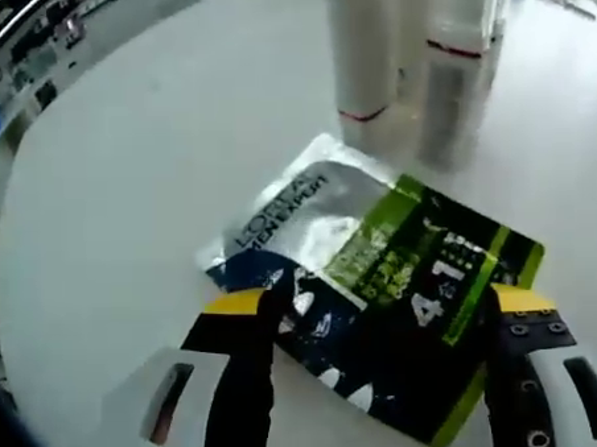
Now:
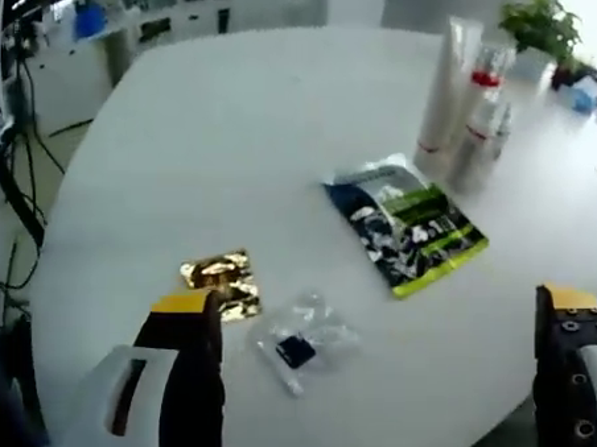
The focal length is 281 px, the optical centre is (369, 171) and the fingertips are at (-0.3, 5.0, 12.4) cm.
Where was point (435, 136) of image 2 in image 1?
[369, 87]
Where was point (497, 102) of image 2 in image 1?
out of view
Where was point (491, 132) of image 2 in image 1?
[485, 42]
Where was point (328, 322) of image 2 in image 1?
out of view
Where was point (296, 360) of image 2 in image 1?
out of view
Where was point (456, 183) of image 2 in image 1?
[441, 157]
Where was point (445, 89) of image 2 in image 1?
out of view
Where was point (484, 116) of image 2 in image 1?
[463, 13]
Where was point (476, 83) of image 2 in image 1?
out of view
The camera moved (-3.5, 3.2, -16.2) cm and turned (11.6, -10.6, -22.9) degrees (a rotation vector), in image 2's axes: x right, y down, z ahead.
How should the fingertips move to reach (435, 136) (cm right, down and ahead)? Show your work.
Match in image 1: (369, 87)
Lens distortion: small
With the camera's turn undone = (369, 87) rotated by (-11.6, 10.6, 22.9) degrees = (441, 160)
Shift in y = 160 - 136 = 24 px
Pixels from centre = 160 - 171 = -11 px
Depth = (focal length * move down - pixels from centre * move ahead) / shift = (281 * 3.2 - (-11) * (-16.2)) / 24 = (899.2 - 178.2) / 24 = 721 / 24 = 30.0 cm
Right of the camera ~ 7.2 cm
Down from the camera ~ -3.8 cm
From the fingertips = (right, down, depth) - fingertips = (7.2, -3.8, 30.0) - (-0.3, 5.0, 12.4) = (7.5, -8.8, 17.6) cm
Would the fingertips close on that exact spot? no
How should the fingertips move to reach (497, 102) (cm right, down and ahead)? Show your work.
Match in image 1: out of view, so can't triangulate
Depth ~ 25.9 cm
Right of the camera ~ 13.0 cm
Down from the camera ~ -7.1 cm
From the fingertips = (right, down, depth) - fingertips = (13.0, -7.1, 25.9) - (-0.3, 5.0, 12.4) = (13.3, -12.1, 13.5) cm
Would the fingertips close on that exact spot? no
